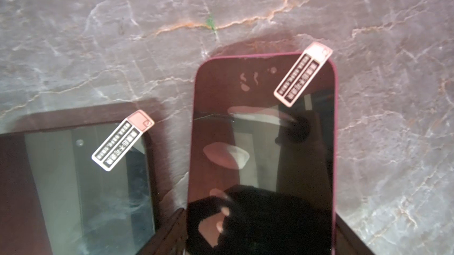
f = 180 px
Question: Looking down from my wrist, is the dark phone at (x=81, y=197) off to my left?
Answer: yes

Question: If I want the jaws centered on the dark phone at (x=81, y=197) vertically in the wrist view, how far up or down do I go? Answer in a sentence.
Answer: It's 1.7 cm up.

